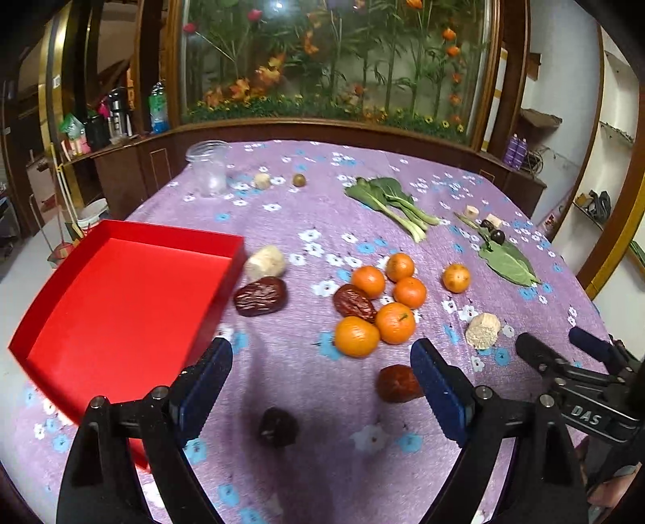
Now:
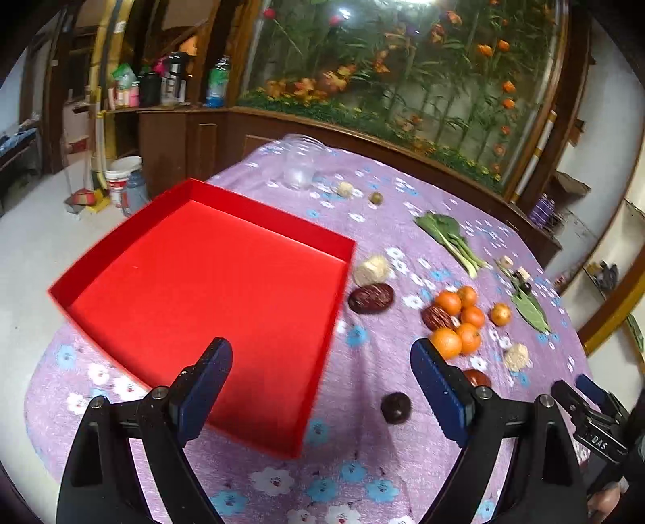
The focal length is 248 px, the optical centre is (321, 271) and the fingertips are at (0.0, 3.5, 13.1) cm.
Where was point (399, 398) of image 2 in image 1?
[275, 415]
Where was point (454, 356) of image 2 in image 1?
[370, 352]
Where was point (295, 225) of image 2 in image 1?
[186, 237]
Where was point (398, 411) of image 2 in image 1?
[267, 431]
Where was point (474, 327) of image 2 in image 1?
[402, 307]
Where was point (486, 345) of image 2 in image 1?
[436, 323]
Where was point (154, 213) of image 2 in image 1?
[79, 259]
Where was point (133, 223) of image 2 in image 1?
[62, 272]
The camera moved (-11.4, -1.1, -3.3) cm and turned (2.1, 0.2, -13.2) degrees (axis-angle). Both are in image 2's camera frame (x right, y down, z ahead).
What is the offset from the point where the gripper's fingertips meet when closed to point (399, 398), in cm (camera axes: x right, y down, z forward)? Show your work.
In image 1: (275, 415)
Lens distortion: too large to triangulate
Estimated depth ≈ 17.2 cm
Right of the camera ≈ 6.2 cm
Down from the camera ≈ 10.1 cm
From the fingertips = (right, down, depth) - fingertips = (6.2, 10.1, 17.2) - (0.0, 3.5, 13.1) = (6.2, 6.6, 4.1) cm
Between the fingers? no
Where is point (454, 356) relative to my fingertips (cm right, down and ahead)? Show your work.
In image 1: (370, 352)
Lens distortion: too large to triangulate
Estimated depth ≈ 21.8 cm
Right of the camera ≈ 13.7 cm
Down from the camera ≈ 8.7 cm
From the fingertips = (right, down, depth) - fingertips = (13.7, 8.7, 21.8) - (0.0, 3.5, 13.1) = (13.7, 5.2, 8.7) cm
Between the fingers? no
